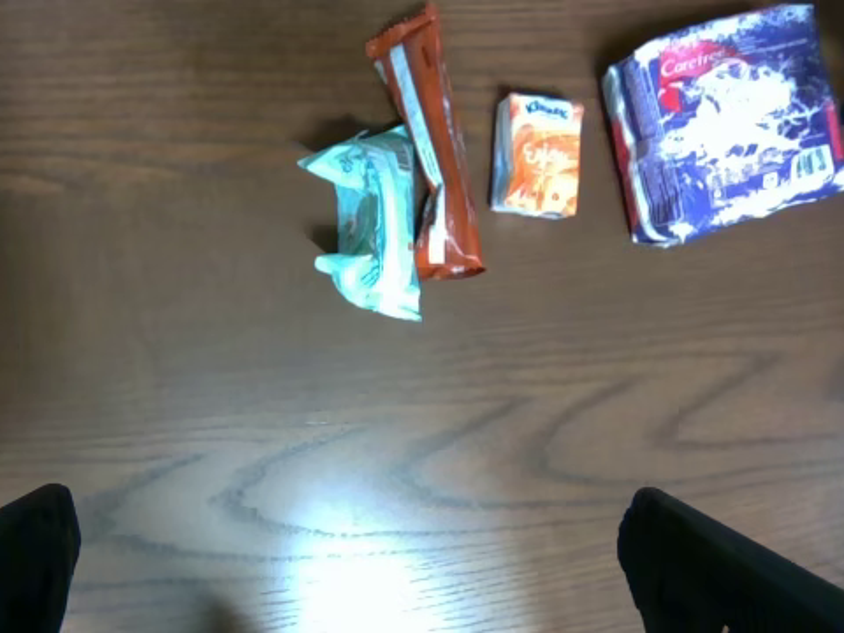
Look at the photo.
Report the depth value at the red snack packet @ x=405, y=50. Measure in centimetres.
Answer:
36.4 centimeters
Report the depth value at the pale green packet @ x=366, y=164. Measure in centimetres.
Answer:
33.5 centimeters
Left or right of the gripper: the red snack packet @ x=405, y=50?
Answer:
right
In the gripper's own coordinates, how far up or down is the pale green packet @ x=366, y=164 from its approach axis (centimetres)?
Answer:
0.6 centimeters up
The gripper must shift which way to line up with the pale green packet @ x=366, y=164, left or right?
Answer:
right
